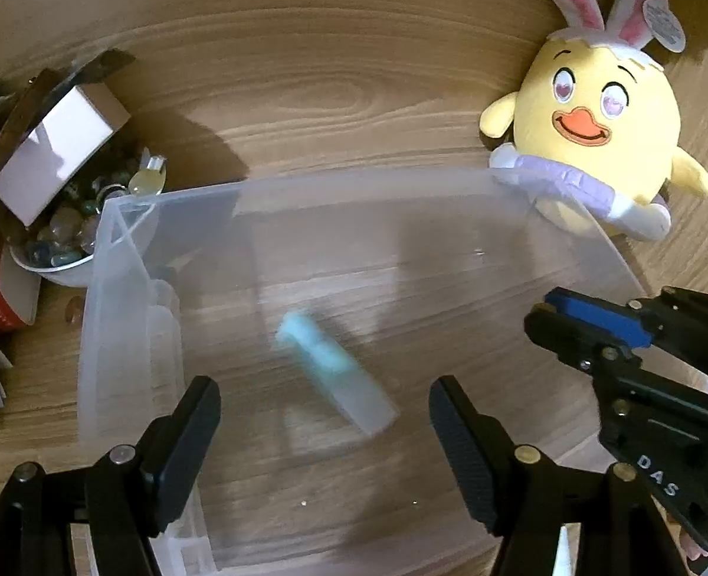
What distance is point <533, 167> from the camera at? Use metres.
Around 0.234 meters
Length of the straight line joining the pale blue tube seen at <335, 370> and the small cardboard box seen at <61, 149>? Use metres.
Around 0.180 meters
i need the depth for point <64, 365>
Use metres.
Around 0.156 meters
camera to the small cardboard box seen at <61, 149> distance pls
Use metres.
Around 0.121 meters
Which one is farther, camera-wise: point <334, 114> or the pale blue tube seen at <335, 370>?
Point <334, 114>
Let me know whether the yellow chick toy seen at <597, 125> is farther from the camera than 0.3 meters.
Nope
